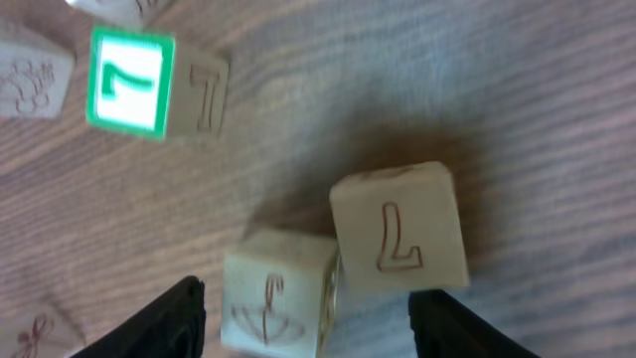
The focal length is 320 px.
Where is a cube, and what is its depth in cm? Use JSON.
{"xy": [394, 207], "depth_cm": 7.9}
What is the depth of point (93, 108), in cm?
9.8
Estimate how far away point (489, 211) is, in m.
0.101
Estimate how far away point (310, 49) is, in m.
0.109
